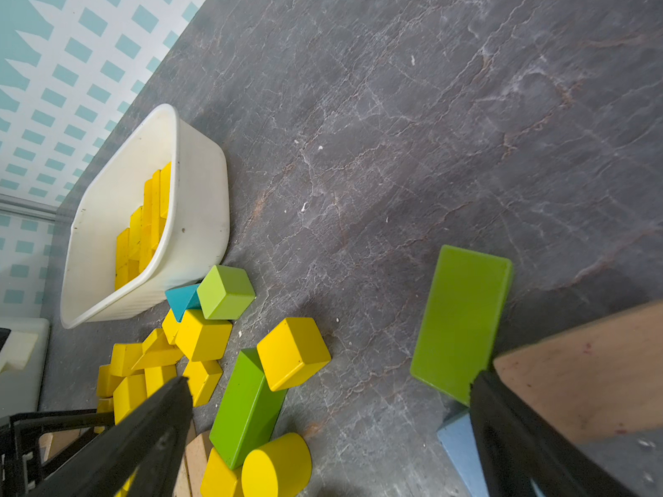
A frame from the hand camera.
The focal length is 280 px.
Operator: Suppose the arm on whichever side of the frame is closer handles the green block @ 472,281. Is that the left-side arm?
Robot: no
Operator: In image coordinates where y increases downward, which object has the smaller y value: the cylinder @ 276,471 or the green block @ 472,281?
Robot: the green block
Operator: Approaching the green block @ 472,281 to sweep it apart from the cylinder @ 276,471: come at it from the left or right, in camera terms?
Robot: left
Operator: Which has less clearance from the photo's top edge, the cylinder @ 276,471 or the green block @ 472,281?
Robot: the green block
